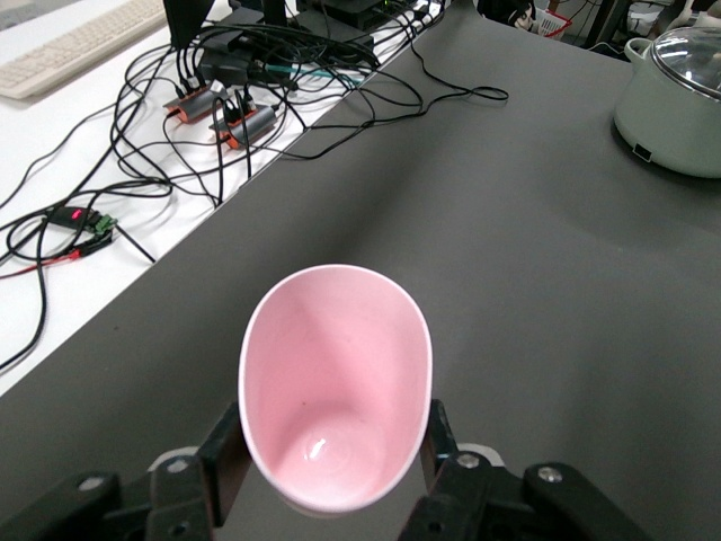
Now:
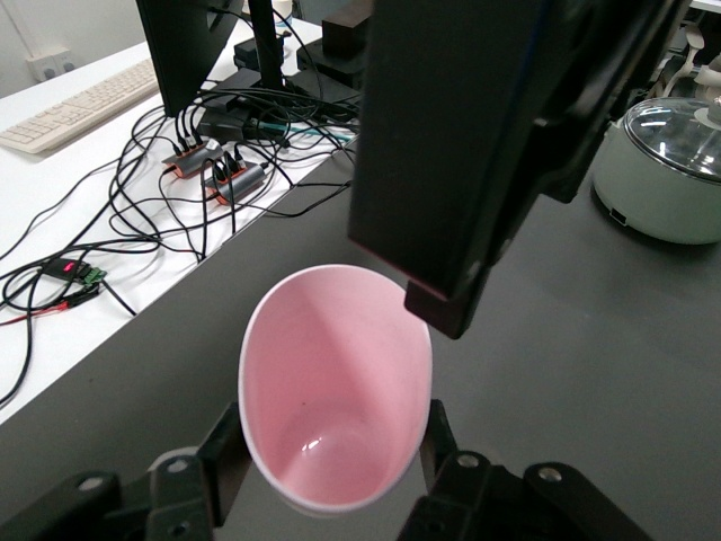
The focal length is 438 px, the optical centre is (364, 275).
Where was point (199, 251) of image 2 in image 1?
[216, 196]
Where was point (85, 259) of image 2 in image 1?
[93, 207]
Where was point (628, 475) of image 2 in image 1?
[674, 398]
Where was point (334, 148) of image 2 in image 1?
[344, 90]
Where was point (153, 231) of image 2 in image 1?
[163, 177]
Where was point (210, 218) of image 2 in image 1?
[224, 161]
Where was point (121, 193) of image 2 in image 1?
[122, 139]
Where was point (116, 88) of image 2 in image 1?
[102, 30]
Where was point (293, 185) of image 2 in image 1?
[307, 127]
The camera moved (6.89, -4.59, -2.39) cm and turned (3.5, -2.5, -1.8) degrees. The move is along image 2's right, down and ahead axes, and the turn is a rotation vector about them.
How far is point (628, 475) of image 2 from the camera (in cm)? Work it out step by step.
Match in image 1: (674, 398)
Lens distortion: small
With the camera's turn undone = (674, 398) rotated by (-3.5, 2.5, 1.8) degrees = (706, 443)
Disparity in x = 706 - 628 = 78 px
Pixels from centre = 706 - 364 = 342 px
Depth = (focal length * move right - pixels from centre * move ahead) / disparity = (438 * 6.89 - 342 * (-2.39)) / 78 = (3017.82 - (-817.38)) / 78 = 3835.2 / 78 = 49.2 cm
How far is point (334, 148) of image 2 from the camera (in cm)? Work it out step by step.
Match in image 1: (344, 90)
Lens distortion: small
With the camera's turn undone = (344, 90) rotated by (-3.5, 2.5, 1.8) degrees = (369, 121)
Disparity in x = 369 - 334 = 35 px
Pixels from centre = 369 - 364 = 5 px
Depth = (focal length * move right - pixels from centre * move ahead) / disparity = (438 * 6.89 - 5 * (-2.39)) / 35 = (3017.82 - (-11.95)) / 35 = 3029.77 / 35 = 86.6 cm
